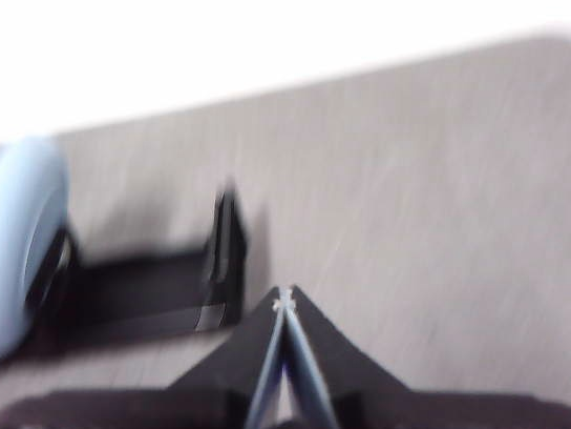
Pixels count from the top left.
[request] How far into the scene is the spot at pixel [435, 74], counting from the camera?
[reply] 28.7 in
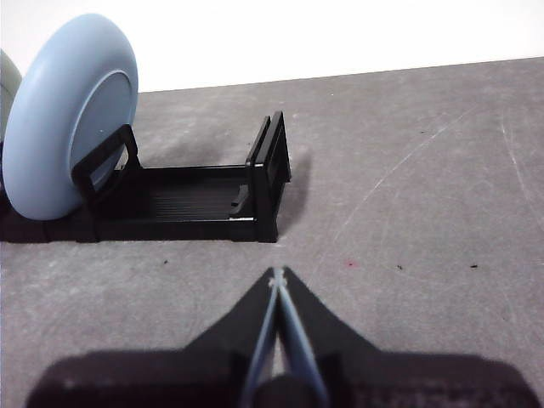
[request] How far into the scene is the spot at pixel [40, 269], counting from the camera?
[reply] 13.7 in
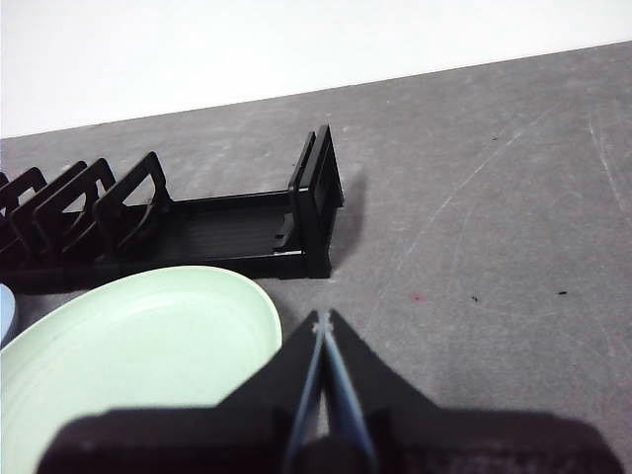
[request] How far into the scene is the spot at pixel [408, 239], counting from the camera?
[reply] 14.3 in
